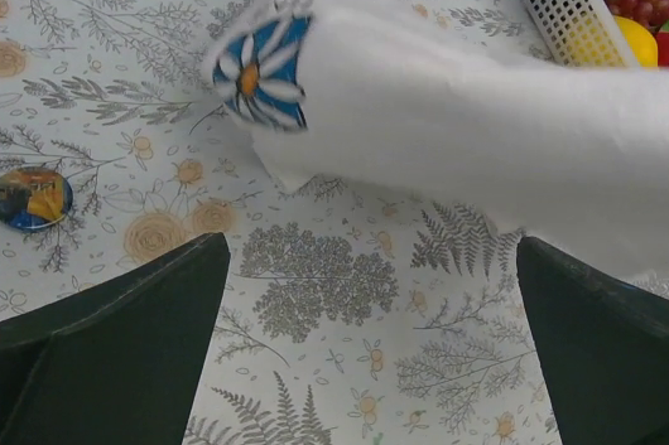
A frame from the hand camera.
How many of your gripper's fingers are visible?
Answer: Two gripper fingers are visible.
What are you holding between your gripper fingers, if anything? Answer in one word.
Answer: Nothing
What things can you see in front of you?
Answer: I can see a white cloth with a blue and white flower design, a small round blue and yellow object, and a white basket with colourful fruit-like items, all on a plant-patterned surface.
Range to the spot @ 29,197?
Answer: 310 mm
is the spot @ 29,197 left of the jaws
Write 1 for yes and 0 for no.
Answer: 1
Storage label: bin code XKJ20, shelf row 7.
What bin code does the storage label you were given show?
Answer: The bin code on the label is XKJ20.
